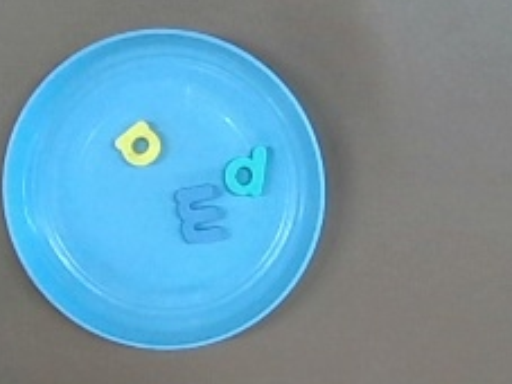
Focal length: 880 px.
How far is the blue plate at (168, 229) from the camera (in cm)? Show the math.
Real span: about 19.6 cm
Edges: (3, 189), (323, 189)
Span in pixels = 323 - 3 = 320 px
Distance from the camera = focal length * real span / span in pixels = 880 * 19.6 / 320 = 53.9 cm
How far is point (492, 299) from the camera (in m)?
0.569
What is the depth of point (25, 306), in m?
0.570
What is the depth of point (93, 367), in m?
0.576
